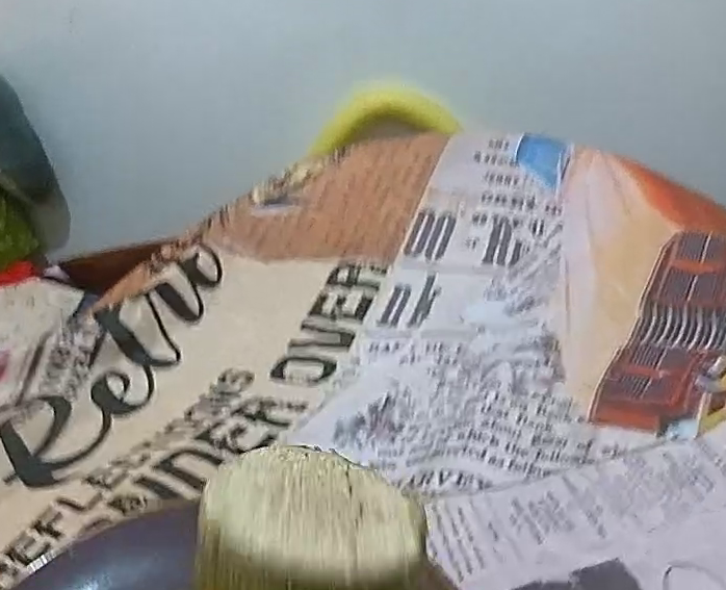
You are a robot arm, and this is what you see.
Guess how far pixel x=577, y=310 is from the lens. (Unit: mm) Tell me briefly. The distance between the lens and pixel x=577, y=310 is 369 millimeters.
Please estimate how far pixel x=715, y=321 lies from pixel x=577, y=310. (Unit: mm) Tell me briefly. Pixel x=715, y=321 and pixel x=577, y=310 are 89 millimeters apart.
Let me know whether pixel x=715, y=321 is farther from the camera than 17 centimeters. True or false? True.
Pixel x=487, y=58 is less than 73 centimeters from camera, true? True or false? False.
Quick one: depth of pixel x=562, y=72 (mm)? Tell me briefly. Pixel x=562, y=72 has a depth from the camera of 1272 millimeters.
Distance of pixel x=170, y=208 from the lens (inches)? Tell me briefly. Pixel x=170, y=208 has a depth from the camera of 62.5 inches.
